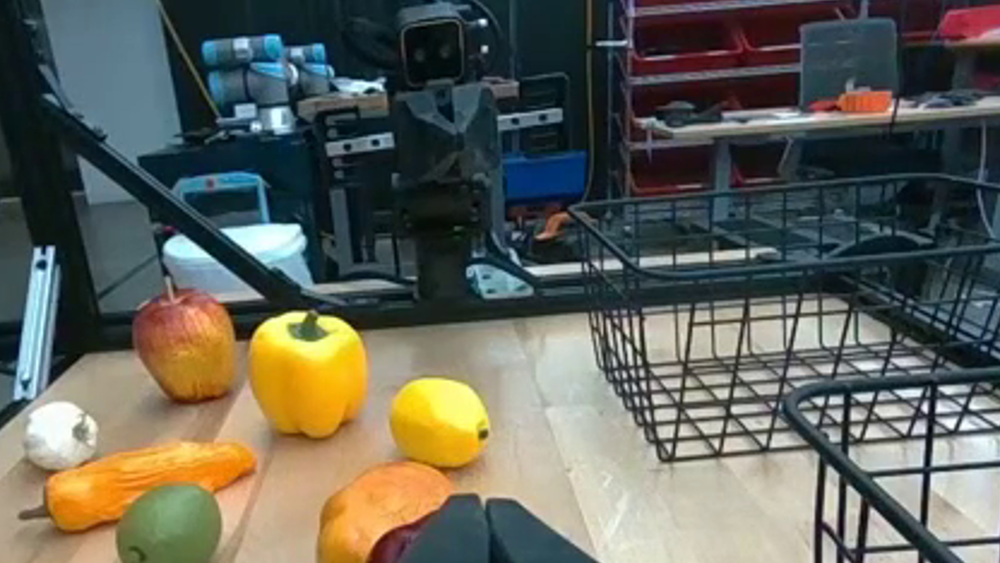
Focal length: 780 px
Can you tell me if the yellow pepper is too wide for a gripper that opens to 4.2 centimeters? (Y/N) Y
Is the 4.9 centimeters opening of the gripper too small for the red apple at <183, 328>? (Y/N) Y
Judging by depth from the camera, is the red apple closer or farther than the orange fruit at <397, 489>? farther
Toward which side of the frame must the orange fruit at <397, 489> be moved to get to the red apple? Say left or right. left
